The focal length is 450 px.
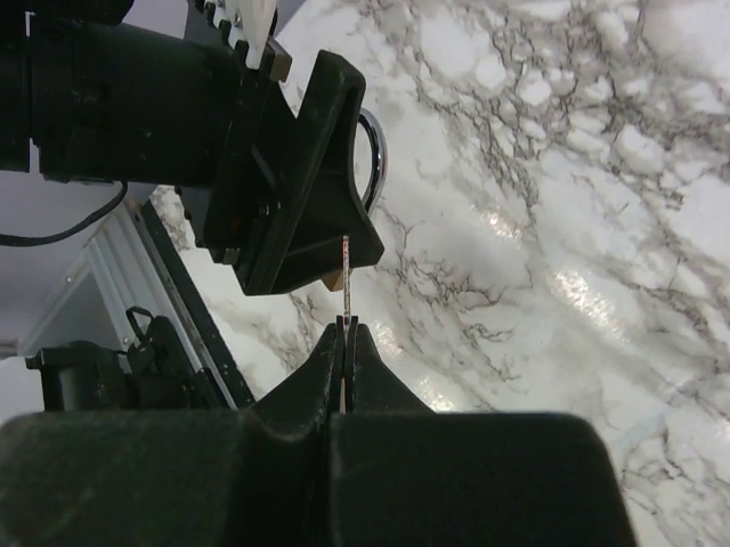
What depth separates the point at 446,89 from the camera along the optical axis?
15.20 inches

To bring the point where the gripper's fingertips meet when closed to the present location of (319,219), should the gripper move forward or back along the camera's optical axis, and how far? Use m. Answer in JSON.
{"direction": "forward", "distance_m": 0.052}

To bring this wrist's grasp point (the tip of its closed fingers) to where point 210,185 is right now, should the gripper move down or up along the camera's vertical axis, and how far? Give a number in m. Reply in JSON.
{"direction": "up", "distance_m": 0.056}

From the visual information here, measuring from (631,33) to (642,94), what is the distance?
1.98 inches

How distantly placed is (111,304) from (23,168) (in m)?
0.465

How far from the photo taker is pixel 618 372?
0.284m

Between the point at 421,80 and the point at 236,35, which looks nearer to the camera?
the point at 236,35

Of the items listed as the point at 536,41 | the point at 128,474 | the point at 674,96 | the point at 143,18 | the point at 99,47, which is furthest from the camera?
the point at 143,18

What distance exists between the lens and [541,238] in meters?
0.324

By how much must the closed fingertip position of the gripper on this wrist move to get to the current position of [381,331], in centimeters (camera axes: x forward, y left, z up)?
(22.1, -1.7, -2.6)

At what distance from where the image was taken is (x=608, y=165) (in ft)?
1.022

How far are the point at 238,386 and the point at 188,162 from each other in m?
0.310

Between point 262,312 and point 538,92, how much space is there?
0.308 m

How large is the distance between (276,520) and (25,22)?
6.34 inches

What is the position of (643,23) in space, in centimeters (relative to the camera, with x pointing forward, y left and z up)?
(31.9, -19.9, 18.2)

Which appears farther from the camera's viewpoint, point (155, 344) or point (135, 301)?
point (135, 301)

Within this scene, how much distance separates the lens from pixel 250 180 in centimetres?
18.1

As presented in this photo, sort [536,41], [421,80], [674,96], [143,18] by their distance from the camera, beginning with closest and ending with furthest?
[674,96] → [536,41] → [421,80] → [143,18]

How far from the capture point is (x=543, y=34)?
1.160ft

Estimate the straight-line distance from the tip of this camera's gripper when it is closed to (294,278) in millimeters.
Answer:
68

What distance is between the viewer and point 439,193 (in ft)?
1.214

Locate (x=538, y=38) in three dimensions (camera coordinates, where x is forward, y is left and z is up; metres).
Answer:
(0.355, -0.137, 0.191)

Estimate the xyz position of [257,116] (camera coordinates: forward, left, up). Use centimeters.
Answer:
(16.0, 4.0, 5.7)

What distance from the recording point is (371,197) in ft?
0.875

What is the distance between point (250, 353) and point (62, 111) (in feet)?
1.056

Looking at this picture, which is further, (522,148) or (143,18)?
(143,18)

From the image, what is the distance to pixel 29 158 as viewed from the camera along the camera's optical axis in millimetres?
142
